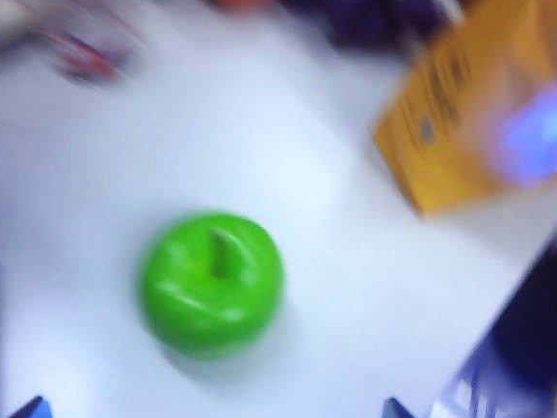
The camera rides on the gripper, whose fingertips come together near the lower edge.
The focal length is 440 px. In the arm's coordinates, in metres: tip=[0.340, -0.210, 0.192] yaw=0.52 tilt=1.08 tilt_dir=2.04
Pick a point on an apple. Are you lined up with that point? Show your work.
Apple: pixel (213, 286)
Where the gripper would land if lowered vertically: below the picture
Offset right in the picture ≈ -0.004 m
Offset up in the picture ≈ 0.072 m
Picture right, in the arm's axes = (cos(yaw), sin(yaw)) = (cos(0.52), sin(0.52)) = (0.868, 0.497)
Picture up, in the arm's axes = (-sin(yaw), cos(yaw)) = (-0.497, 0.868)
Move = offset right · picture right + offset up · picture up = -0.004 · (0.868, 0.497) + 0.072 · (-0.497, 0.868) = (-0.039, 0.061) m
Goal = tip + move = (0.340, -0.210) + (-0.039, 0.061) = (0.301, -0.149) m
Distance to move = √((-0.039)² + 0.061²) = 0.072 m
Lined up (within 0.02 m)? 0.072 ≥ 0.02, so no
